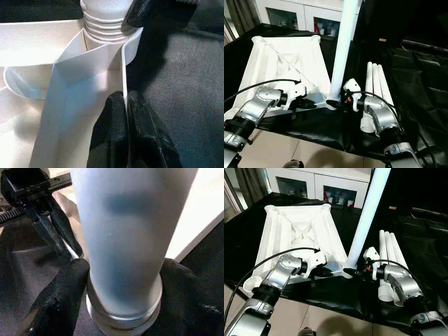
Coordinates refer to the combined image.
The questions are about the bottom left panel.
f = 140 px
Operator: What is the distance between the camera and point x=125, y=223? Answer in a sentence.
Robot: The camera sees point x=125, y=223 at a depth of 5.6 cm.
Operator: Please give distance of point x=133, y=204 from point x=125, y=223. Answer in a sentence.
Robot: A straight line from point x=133, y=204 to point x=125, y=223 would be 0.8 cm long.
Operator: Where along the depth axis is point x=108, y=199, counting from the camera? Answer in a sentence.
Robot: The camera sees point x=108, y=199 at a depth of 5.1 cm.
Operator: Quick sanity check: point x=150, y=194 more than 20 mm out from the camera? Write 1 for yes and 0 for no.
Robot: 1
